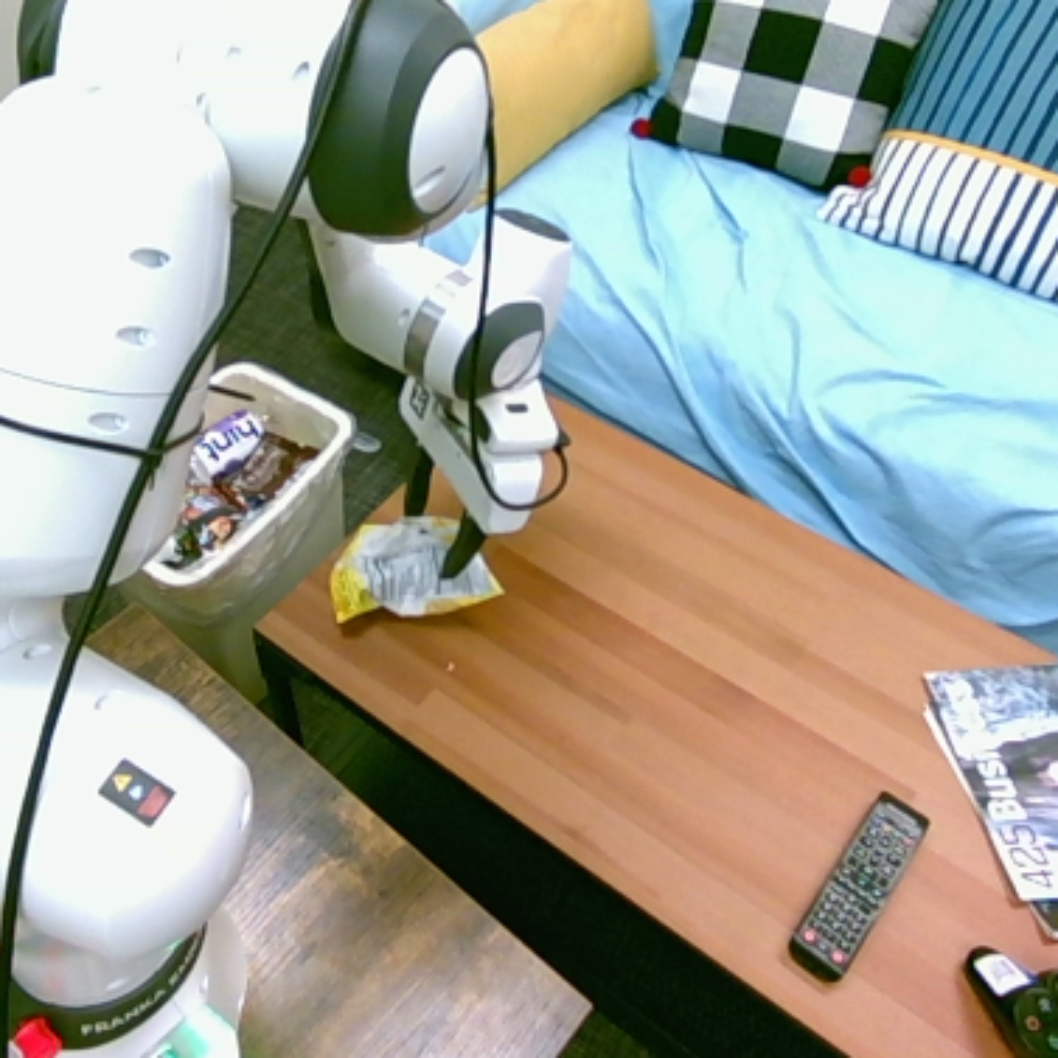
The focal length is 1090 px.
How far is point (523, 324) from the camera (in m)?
0.829
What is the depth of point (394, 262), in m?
0.844
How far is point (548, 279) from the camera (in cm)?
87.6
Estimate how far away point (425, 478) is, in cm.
107.1
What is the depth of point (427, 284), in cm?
83.1
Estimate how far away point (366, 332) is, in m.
0.854
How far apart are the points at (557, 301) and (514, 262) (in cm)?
7.0
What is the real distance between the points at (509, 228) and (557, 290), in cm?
6.8
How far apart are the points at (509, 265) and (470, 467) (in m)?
0.201
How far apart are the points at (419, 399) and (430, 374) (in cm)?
20.9
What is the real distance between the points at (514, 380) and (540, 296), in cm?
7.2
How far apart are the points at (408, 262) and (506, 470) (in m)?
0.196
